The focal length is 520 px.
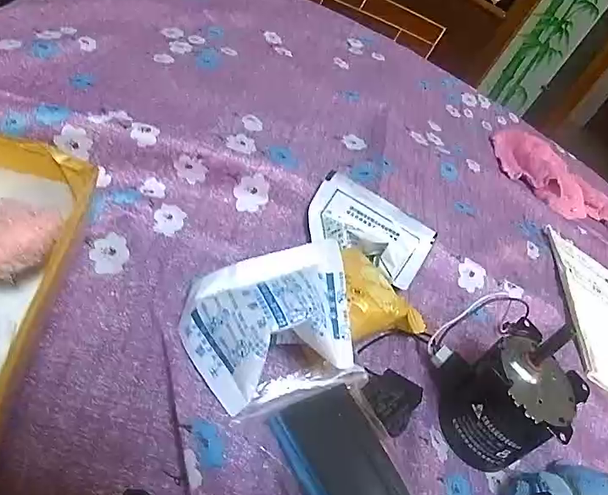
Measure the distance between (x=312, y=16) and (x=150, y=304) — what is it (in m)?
0.530

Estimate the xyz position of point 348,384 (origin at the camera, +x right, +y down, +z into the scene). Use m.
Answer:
(0.020, 0.061, 0.229)

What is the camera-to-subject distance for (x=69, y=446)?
181 millimetres

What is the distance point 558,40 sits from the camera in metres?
1.251

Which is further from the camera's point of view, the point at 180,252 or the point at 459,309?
the point at 459,309

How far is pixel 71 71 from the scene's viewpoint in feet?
1.202

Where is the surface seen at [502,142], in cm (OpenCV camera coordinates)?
(24.5, -14.0, 61.9)

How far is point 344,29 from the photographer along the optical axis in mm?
658

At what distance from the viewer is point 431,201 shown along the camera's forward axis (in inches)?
17.16

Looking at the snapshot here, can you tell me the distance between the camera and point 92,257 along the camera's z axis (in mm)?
254

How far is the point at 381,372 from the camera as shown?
10.89 inches

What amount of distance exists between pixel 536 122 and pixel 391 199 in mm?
1152

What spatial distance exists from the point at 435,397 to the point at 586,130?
174.59 inches

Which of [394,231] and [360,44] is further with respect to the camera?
[360,44]

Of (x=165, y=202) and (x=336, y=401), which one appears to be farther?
(x=165, y=202)

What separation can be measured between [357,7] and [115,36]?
0.879 metres

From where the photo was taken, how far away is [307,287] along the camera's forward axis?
240 mm
